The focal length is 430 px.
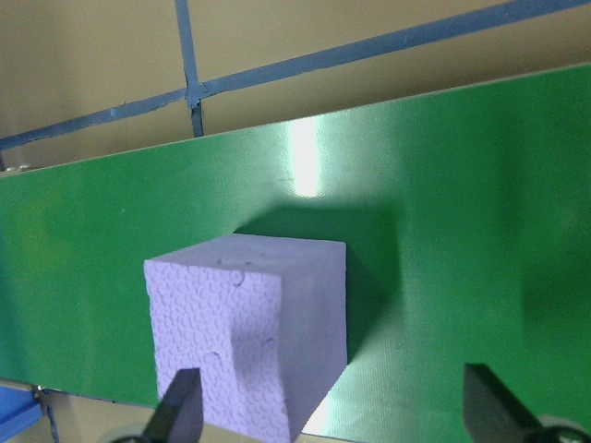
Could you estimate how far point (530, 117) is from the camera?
0.483ft

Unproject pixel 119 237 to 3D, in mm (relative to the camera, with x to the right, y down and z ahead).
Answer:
(-102, 10, 243)

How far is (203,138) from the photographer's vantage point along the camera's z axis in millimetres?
206

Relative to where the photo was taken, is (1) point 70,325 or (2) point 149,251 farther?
(1) point 70,325

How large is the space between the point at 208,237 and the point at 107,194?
0.072m

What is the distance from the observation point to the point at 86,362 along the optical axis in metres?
0.275

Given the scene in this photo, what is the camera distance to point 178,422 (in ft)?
0.390

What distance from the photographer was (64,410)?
41.3 centimetres

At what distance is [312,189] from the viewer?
0.612 ft

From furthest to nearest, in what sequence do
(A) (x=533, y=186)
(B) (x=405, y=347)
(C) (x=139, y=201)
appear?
(C) (x=139, y=201) > (B) (x=405, y=347) > (A) (x=533, y=186)

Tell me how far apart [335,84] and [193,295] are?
146 millimetres

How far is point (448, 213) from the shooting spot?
0.165m

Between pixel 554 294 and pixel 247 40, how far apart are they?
215 millimetres

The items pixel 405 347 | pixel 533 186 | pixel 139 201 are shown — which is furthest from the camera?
pixel 139 201

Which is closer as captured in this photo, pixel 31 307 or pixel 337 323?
pixel 337 323

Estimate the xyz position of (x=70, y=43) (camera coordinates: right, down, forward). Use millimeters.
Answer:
(-175, -136, 326)

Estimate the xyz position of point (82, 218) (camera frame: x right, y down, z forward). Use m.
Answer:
(-0.129, -0.002, 0.254)

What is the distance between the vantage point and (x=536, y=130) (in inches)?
5.80

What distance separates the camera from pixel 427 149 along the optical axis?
0.164 m

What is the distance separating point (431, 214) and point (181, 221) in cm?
12.4

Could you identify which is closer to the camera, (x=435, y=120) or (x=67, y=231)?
(x=435, y=120)

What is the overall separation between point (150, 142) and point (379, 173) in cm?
19.8

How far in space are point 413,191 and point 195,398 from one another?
0.109 meters
